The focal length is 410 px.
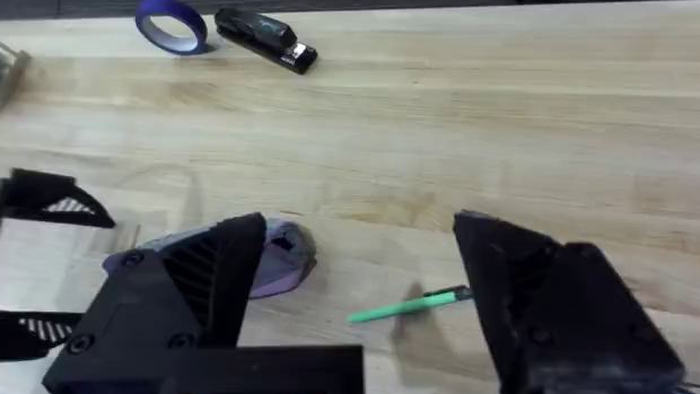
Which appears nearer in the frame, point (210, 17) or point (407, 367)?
point (407, 367)

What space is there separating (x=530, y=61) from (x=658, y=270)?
0.268 meters

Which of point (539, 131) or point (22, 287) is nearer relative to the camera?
point (539, 131)

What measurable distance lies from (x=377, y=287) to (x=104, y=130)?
49.9 cm

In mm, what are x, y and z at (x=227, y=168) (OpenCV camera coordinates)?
(-164, -38, 555)

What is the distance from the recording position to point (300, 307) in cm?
45.7

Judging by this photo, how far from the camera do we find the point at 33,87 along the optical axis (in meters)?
0.733

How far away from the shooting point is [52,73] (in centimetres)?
73.2

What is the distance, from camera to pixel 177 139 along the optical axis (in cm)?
59.8

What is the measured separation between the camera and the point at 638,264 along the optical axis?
38.4 centimetres

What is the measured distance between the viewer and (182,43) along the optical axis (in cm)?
65.4

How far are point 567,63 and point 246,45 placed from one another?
440mm

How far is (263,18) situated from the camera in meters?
0.558

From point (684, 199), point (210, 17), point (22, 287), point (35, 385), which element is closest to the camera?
point (684, 199)

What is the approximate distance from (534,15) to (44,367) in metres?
0.750

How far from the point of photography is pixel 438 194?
462 millimetres

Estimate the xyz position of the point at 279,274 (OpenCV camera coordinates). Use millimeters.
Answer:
(-74, 82, 437)

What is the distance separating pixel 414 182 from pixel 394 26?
0.238 metres

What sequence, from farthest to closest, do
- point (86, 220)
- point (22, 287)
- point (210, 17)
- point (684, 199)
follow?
point (210, 17) > point (22, 287) > point (86, 220) > point (684, 199)

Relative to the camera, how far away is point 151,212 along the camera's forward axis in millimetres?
561

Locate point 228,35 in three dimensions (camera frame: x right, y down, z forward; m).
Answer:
(-0.187, -0.249, 0.636)

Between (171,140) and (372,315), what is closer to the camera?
(372,315)

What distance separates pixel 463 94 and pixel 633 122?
18.3cm
